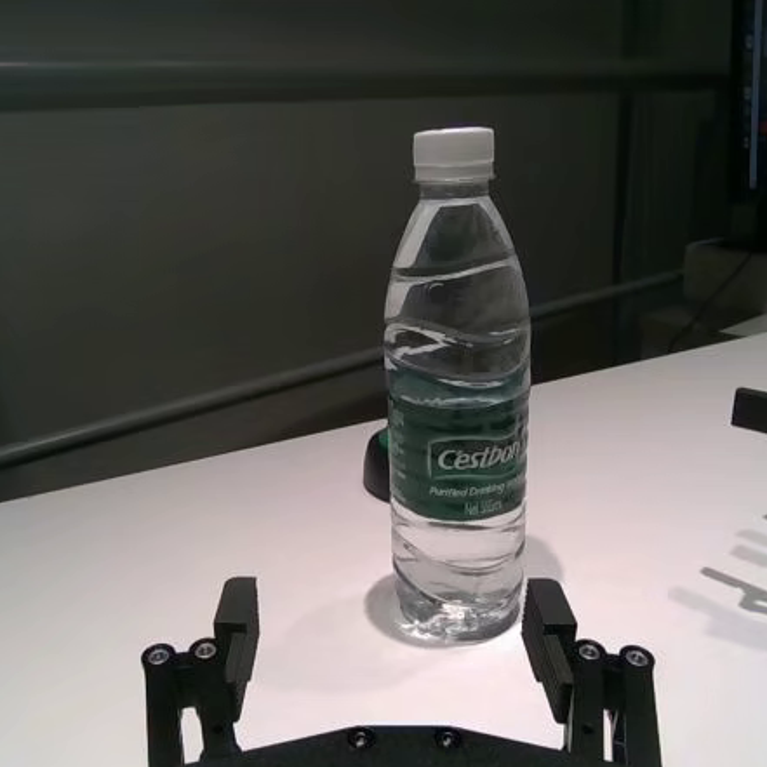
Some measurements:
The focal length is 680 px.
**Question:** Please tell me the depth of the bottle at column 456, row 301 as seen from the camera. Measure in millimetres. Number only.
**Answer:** 272

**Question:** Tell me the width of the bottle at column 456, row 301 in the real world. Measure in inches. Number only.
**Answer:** 2.4

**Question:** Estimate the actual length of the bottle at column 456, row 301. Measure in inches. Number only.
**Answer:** 9.0

